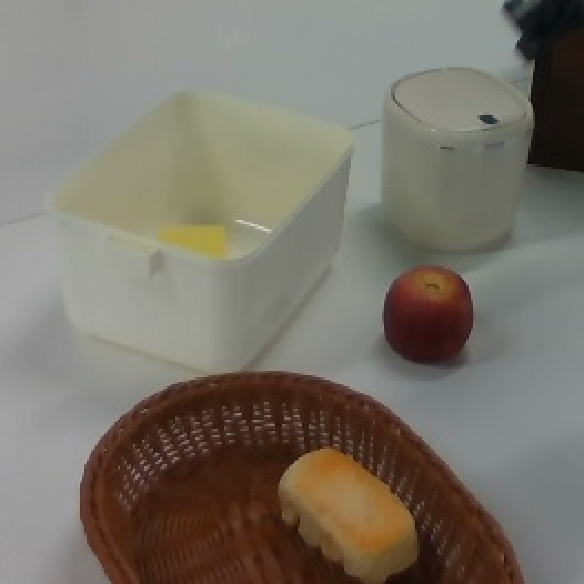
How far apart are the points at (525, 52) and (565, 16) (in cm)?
7.0
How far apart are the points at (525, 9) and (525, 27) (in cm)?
1.5
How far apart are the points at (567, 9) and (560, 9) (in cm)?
0.9
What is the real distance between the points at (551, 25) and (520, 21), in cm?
4.8
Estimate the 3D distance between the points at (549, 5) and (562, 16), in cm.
2.4
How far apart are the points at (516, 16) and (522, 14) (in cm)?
0.6
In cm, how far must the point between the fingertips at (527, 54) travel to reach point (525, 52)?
2.2
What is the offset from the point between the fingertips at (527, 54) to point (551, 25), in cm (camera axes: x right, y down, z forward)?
1.7, -1.6, -6.9
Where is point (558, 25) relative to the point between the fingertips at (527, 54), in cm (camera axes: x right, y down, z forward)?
2.2, -1.6, -7.1
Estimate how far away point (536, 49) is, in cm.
121.2
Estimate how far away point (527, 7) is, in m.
1.130
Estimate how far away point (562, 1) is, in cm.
113.7
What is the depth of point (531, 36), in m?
1.164
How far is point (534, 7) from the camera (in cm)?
113.1
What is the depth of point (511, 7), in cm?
113.2
